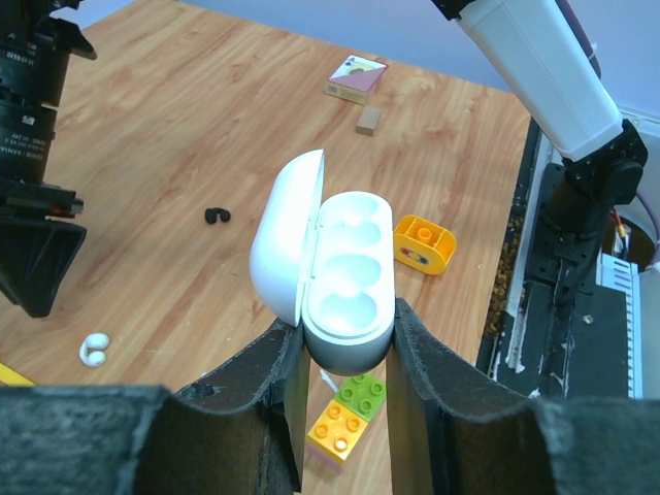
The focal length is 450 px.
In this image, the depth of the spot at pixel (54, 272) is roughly 35.2 cm.
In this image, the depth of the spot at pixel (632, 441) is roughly 3.2 cm.
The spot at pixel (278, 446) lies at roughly 6.7 cm from the camera.
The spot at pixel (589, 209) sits 44.7 cm from the camera.
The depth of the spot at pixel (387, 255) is 12.1 cm.
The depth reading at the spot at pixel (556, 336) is 40.8 cm.
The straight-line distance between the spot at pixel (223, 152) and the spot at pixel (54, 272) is 25.9 cm.
